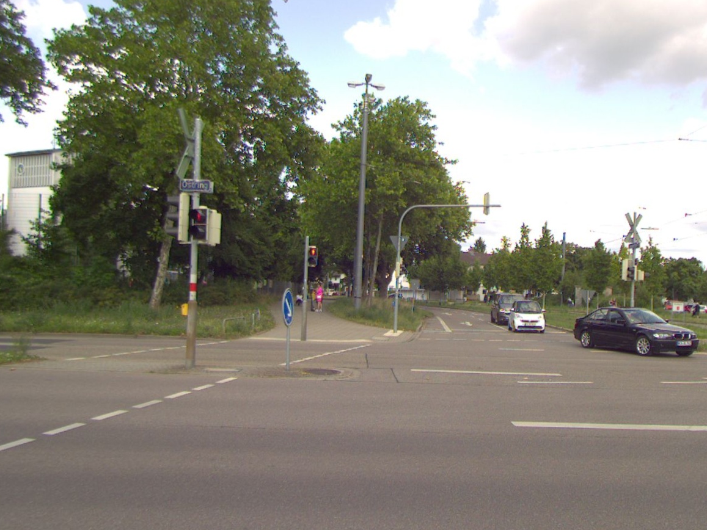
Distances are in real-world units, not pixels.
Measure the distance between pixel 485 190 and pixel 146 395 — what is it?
782 inches

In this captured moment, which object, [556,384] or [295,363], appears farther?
[295,363]

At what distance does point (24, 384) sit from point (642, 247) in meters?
46.8

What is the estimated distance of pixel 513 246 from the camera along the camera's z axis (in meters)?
50.1

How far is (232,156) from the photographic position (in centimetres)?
2749

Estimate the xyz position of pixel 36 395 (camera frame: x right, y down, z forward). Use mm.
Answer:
(-3962, 1586, 7829)

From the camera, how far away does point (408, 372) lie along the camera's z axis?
415 inches

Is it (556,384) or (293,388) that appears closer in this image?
(293,388)

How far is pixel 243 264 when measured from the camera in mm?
37909

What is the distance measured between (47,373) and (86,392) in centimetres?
181

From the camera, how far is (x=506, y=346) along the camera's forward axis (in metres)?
17.3

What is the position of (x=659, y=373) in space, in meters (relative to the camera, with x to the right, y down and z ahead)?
(6.01, 2.05, 11.32)

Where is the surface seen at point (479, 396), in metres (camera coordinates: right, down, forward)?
(1.78, 1.77, 8.27)

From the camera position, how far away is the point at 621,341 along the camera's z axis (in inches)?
698

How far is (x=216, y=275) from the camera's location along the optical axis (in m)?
36.3

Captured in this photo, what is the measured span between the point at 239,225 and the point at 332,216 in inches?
263

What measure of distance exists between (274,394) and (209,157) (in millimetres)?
17655

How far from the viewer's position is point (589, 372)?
11201mm

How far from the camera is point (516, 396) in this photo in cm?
837

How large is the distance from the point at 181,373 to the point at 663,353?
13.1m

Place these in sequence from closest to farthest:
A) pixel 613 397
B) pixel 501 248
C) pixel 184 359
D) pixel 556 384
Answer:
pixel 613 397 < pixel 556 384 < pixel 184 359 < pixel 501 248

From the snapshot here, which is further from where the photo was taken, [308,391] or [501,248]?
[501,248]

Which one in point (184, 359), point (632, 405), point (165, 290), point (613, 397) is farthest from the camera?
point (165, 290)
